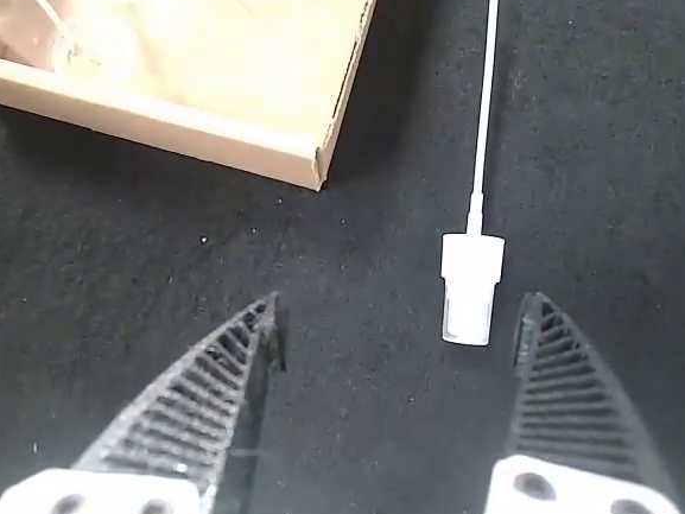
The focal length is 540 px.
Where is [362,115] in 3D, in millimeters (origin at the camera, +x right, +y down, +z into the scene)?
(8, -59, 224)

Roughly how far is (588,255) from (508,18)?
0.341 ft

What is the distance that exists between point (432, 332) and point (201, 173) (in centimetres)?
11.5

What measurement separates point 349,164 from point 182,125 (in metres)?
0.073

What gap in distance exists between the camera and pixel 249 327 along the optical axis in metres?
0.115

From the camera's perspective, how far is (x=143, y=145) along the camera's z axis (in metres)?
0.226

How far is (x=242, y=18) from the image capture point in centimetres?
23.0

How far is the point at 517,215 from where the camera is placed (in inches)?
8.59

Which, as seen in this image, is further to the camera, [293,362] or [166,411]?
[293,362]

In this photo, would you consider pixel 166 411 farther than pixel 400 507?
No

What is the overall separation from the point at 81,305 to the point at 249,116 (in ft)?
0.342

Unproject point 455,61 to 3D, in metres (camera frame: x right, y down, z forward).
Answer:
(0.047, -0.082, 0.225)

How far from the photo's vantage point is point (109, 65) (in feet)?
0.752

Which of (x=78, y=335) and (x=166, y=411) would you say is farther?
(x=78, y=335)

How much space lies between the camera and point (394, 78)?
0.225 meters

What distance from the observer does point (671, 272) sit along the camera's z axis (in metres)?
0.214

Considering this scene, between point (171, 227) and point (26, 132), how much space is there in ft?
0.253

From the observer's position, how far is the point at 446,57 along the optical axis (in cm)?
22.5

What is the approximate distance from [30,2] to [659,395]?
0.305m

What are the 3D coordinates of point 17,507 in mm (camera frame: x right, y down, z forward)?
(-44, 34, 73)

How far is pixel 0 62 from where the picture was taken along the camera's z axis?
17.6 centimetres
